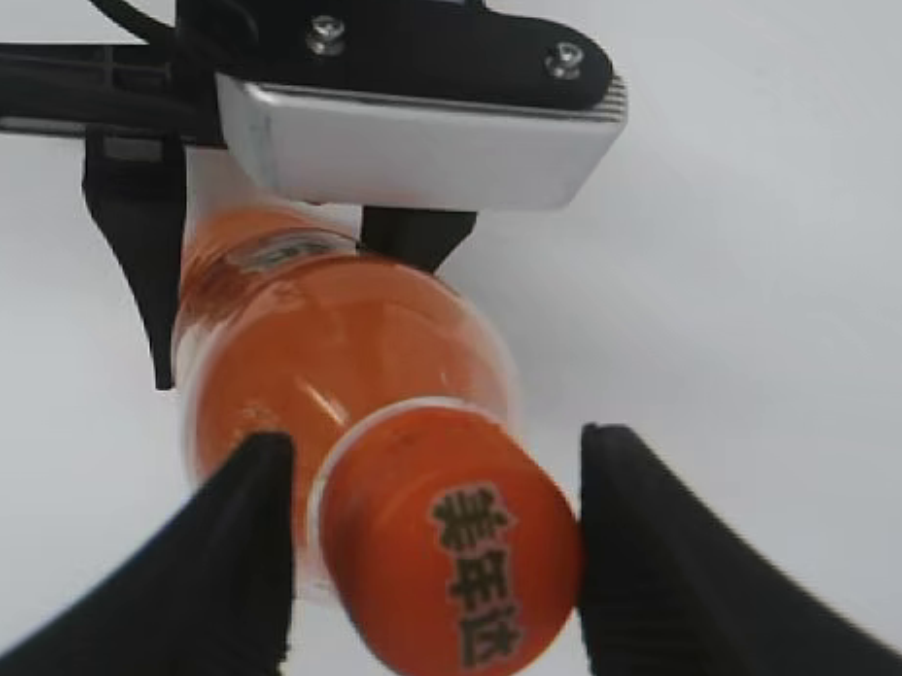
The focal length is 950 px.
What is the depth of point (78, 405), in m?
0.327
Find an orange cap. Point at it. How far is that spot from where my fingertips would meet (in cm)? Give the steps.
Where the fingertips would meet: at (440, 506), depth ≈ 12.1 cm
Orange cap: at (451, 544), depth ≈ 10.7 cm
Ahead = object depth - fingertip depth = 10.7 - 12.1 = -1.4 cm
Right of the fingertips ≈ 0.1 cm
Down from the fingertips ≈ 0.1 cm
Total distance = √(ahead² + right² + down²) = √((-1.4)² + 0.1² + 0.1²) = 1.4 cm
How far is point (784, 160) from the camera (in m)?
0.391
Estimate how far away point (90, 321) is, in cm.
32.5
